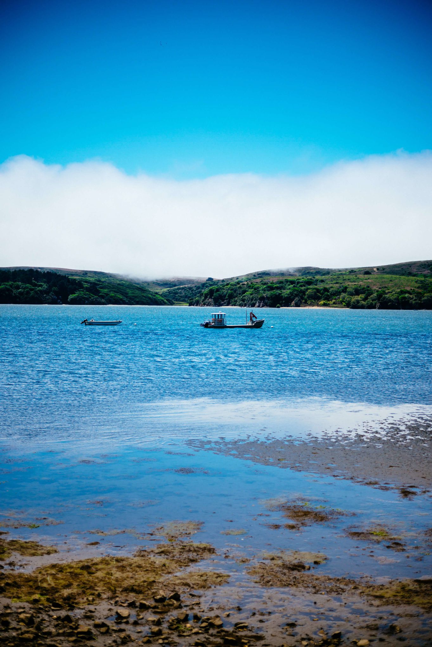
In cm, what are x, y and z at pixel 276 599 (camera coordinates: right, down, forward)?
(87, 398, 691)

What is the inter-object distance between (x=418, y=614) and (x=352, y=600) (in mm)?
879

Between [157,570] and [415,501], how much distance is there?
6.40 metres

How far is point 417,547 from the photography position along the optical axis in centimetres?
854

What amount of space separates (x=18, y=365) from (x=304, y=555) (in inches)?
1311

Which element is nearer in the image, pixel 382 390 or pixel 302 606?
pixel 302 606

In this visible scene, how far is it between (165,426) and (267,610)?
491 inches

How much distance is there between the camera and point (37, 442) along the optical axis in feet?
53.5

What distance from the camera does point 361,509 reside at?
10438mm

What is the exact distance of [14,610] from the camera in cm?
641

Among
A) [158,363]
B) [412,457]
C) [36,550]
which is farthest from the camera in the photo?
[158,363]

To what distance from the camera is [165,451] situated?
15305 millimetres

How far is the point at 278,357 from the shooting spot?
154ft

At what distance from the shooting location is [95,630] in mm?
6051

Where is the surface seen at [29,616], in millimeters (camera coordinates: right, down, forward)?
(-2421, 3809, 6219)

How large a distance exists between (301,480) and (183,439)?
535 centimetres

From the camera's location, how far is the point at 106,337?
77062 millimetres

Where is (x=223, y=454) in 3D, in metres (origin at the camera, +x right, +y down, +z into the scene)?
(0.24, 4.12, 15.08)

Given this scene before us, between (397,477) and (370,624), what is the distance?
7.10 m

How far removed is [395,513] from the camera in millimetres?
10219

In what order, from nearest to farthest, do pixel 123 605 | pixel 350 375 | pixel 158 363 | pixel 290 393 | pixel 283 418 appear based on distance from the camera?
pixel 123 605
pixel 283 418
pixel 290 393
pixel 350 375
pixel 158 363

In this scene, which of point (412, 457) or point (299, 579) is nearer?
point (299, 579)

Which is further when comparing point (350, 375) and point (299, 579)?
point (350, 375)
